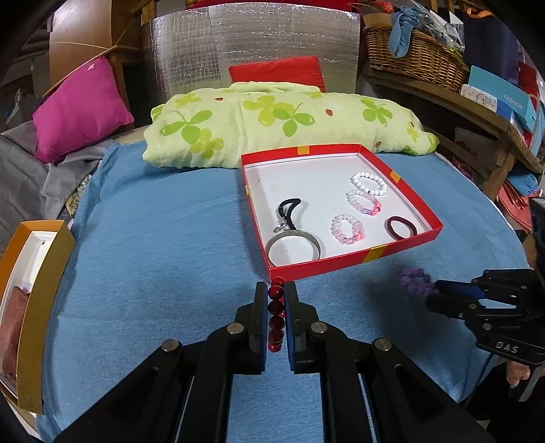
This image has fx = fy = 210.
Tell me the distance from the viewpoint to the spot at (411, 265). The spot at (411, 265) appears at a camera distance of 0.224 metres.
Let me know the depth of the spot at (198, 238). The camera sees the spot at (198, 238) at a depth of 0.271 metres.
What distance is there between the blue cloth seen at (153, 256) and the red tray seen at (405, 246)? In the real scene, the blue cloth seen at (153, 256) and the red tray seen at (405, 246) are separated by 0.338 metres, point to point.
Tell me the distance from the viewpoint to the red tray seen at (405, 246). From the viewpoint of this photo, the red tray seen at (405, 246) is 0.235 metres away.
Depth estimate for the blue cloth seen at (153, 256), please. Measured from the camera, the blue cloth seen at (153, 256) is 0.251 metres away.
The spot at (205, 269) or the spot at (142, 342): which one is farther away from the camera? Depth comparison of the spot at (205, 269) and the spot at (142, 342): the farther is the spot at (205, 269).
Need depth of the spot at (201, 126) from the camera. The spot at (201, 126) has a depth from the camera of 0.358 metres.
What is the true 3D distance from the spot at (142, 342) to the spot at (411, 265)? In the real scene, the spot at (142, 342) and the spot at (411, 265) are separated by 0.332 metres, point to point.
